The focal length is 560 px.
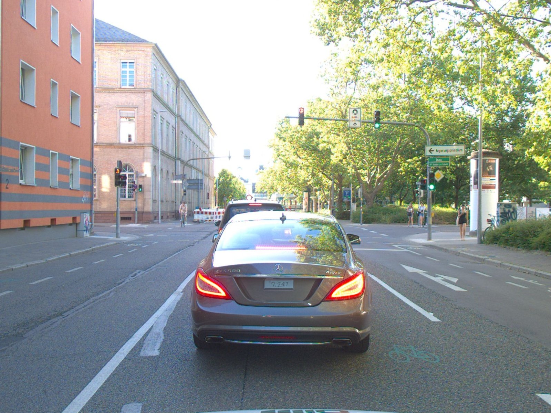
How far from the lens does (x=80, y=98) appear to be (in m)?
25.4

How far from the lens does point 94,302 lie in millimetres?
9085

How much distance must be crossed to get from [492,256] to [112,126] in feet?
112

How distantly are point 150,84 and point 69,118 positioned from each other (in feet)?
68.9

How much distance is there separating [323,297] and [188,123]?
2377 inches

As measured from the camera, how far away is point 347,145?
168 ft

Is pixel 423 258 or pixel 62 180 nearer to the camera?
pixel 423 258

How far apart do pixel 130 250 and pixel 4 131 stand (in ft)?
18.1

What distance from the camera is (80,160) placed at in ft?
83.4

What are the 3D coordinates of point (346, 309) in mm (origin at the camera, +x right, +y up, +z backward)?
(636, -875, -4951)

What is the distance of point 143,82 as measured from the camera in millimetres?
44131

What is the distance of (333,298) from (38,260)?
41.3 ft

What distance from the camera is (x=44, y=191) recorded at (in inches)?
839

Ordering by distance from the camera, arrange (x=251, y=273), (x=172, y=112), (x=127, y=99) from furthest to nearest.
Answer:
(x=172, y=112), (x=127, y=99), (x=251, y=273)

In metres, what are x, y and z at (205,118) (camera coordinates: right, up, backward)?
(-10.02, 12.03, -79.75)

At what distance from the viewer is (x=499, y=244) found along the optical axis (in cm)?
2119

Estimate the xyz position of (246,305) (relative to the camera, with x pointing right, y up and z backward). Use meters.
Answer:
(-0.26, -0.85, -5.02)

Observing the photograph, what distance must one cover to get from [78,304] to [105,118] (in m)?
37.5

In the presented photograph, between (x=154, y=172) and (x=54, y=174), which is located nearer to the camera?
(x=54, y=174)

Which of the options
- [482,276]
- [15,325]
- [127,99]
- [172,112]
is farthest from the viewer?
[172,112]

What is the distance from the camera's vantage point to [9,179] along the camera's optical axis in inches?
720

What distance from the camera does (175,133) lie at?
56055 mm
